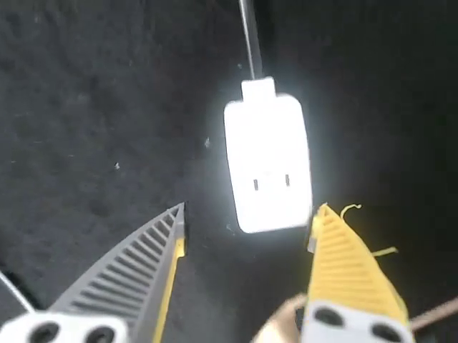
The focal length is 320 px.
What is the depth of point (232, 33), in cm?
12.6
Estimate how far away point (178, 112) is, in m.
0.136
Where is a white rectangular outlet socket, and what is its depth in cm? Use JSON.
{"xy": [265, 126], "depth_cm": 12.2}
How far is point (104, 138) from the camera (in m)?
0.140
